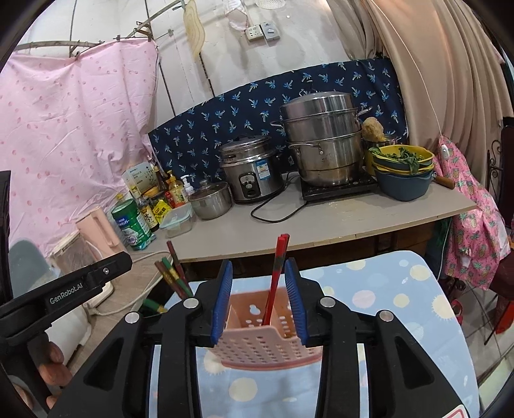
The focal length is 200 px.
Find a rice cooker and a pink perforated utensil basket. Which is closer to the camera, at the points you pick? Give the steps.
Rice cooker: pixel (249, 164), depth ≈ 75.5 cm
Pink perforated utensil basket: pixel (247, 346), depth ≈ 23.1 cm
Comparison: 23.1 < 75.5
Closer: pink perforated utensil basket
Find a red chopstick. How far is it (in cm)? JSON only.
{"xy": [282, 241], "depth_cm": 20.8}
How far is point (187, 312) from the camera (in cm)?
7.1
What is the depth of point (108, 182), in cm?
77.2
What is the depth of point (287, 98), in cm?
84.0
